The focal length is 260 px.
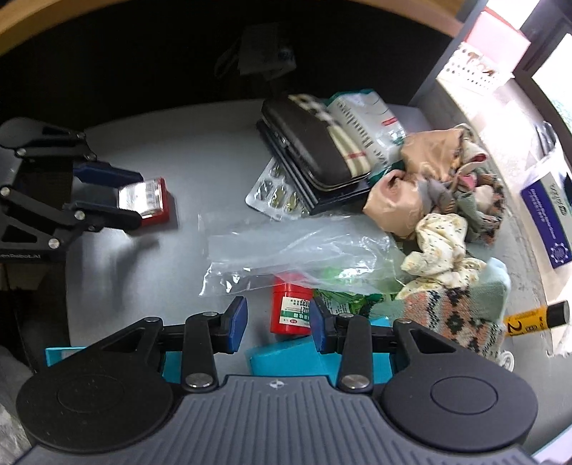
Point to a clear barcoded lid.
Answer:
(150, 200)

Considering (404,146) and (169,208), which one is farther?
(404,146)

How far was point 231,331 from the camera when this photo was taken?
0.094m

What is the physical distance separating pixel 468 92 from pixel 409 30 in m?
0.181

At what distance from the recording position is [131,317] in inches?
6.86

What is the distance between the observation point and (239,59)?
0.610m

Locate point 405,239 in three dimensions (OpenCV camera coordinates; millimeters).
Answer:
(113, 0, 218)

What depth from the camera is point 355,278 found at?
18.4 cm

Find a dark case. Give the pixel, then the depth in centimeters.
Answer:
[307,150], 19.8 centimeters

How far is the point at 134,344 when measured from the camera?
7.8 cm

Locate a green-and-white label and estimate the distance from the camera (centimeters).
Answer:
(291, 307), 17.1 centimeters

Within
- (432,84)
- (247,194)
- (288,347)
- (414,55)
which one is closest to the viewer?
(288,347)

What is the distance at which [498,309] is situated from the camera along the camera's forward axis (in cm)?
13.9

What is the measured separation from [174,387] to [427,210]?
0.722 feet

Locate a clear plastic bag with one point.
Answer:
(286, 247)

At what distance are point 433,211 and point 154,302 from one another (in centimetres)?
23.9

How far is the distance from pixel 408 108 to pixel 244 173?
27.4 cm

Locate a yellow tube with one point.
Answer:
[528, 318]

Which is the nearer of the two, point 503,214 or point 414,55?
point 503,214

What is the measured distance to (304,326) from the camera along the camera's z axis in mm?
168

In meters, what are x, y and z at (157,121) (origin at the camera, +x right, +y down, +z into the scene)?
(-0.128, -0.125, 0.242)

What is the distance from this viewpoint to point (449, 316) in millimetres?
156

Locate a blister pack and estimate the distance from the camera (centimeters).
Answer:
(275, 193), 22.7 centimeters
